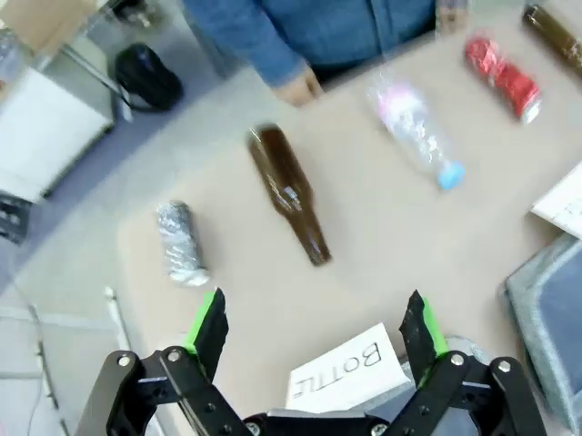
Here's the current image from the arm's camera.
**What's the depth of the surface at column 513, row 80 in this frame?
A: 329 millimeters B: 536 millimeters C: 202 millimeters**
A

**Give the depth of the surface at column 433, row 163 relative to the camera.
A: 525 millimeters B: 364 millimeters**
B

**Looking at this photo, is the surface at column 514, row 274 farther from the camera than the surface at column 220, row 247?
A: No B: Yes**
A

**In three-dimensional space, how far apart are the surface at column 37, row 179 and the surface at column 220, row 247?
A: 10698 millimeters B: 1053 millimeters C: 4940 millimeters D: 2281 millimeters**
D

**Range to the surface at column 48, row 203?
A: 2022 millimeters B: 1038 millimeters**
A

**Please compare the surface at column 37, row 179 and the surface at column 250, row 168 and say which is nearer to the camera.
A: the surface at column 37, row 179 B: the surface at column 250, row 168**
B

